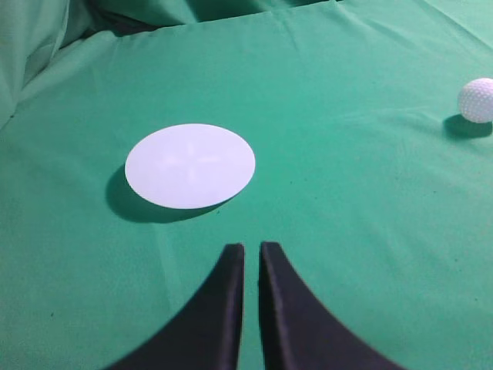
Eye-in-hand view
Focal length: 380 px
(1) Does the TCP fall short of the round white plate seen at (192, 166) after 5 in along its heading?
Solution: Yes.
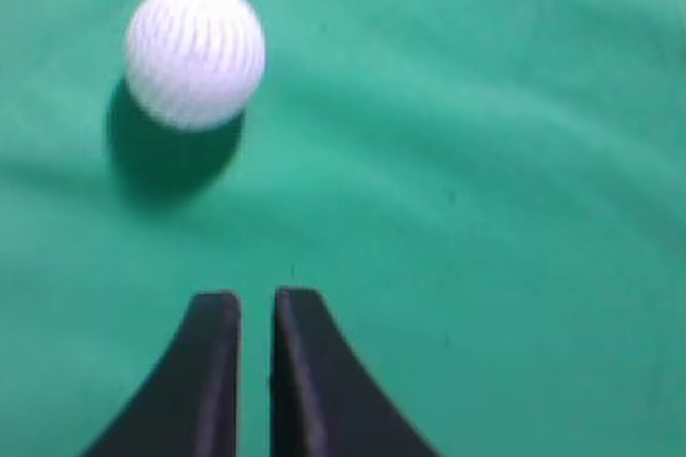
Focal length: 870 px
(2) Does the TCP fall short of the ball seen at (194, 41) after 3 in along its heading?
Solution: Yes.
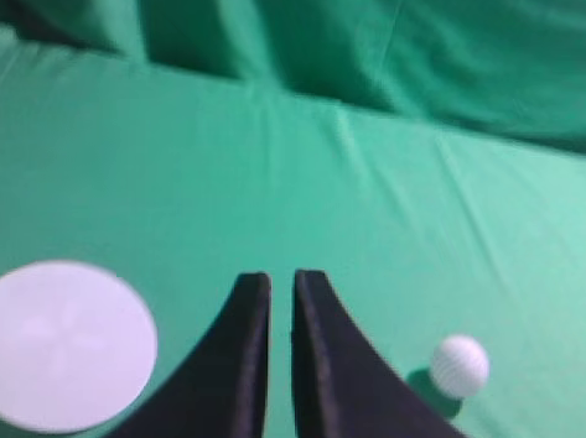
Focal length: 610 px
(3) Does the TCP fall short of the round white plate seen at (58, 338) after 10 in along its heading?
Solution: No.
